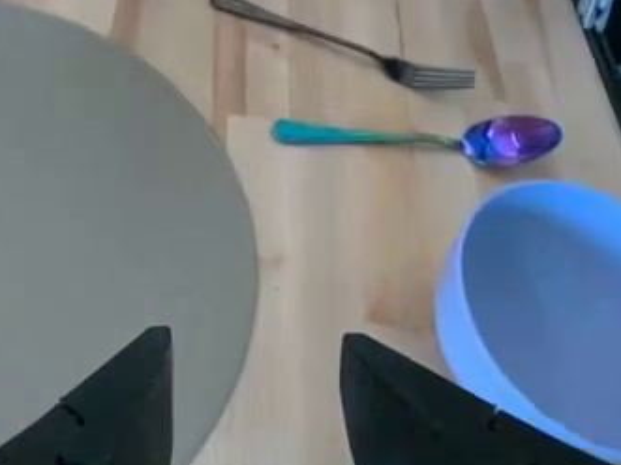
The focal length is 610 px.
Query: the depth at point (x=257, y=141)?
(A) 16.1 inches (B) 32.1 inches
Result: A
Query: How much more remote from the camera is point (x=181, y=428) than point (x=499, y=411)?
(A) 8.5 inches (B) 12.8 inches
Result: A
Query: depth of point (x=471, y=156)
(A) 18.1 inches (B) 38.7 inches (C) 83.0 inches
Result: A
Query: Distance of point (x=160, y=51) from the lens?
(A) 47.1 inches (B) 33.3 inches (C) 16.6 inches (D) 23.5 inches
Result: C
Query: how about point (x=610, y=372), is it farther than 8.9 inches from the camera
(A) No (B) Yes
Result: B
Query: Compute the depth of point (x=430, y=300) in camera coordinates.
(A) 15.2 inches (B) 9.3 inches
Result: A
